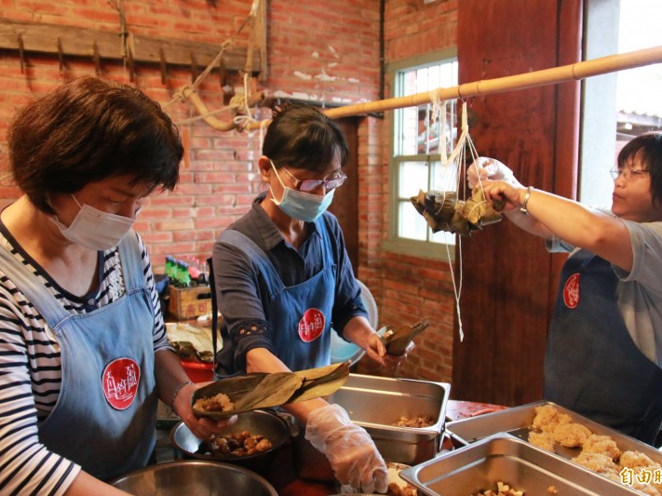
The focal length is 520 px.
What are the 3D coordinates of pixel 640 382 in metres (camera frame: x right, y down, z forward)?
(0.97, 0.42, 1.65)

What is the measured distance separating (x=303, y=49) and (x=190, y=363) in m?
3.05

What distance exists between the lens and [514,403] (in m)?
2.66

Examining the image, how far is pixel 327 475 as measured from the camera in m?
1.36

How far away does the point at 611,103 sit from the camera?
7.96 feet

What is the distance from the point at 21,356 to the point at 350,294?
1251 millimetres

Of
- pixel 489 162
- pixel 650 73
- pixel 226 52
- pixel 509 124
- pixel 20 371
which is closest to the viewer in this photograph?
pixel 20 371

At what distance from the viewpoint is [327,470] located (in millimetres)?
1356

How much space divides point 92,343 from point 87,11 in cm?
352

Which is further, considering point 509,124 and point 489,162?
point 509,124

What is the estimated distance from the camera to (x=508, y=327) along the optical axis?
2649 mm

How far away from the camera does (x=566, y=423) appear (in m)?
1.60

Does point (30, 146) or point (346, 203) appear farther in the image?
point (346, 203)

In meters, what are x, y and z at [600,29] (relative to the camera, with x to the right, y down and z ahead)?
(1.18, -0.96, 2.30)

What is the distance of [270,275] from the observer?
68.8 inches

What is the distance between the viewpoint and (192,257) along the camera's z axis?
4312 mm

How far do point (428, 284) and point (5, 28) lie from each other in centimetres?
378

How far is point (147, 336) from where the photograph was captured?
4.60 ft

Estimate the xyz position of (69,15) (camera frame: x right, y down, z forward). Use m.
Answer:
(-1.89, -1.69, 3.79)

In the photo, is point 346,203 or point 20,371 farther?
point 346,203

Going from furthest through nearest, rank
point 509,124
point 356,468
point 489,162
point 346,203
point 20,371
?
point 346,203 → point 509,124 → point 489,162 → point 356,468 → point 20,371

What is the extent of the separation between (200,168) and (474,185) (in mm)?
3000

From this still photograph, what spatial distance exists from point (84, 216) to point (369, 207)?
166 inches
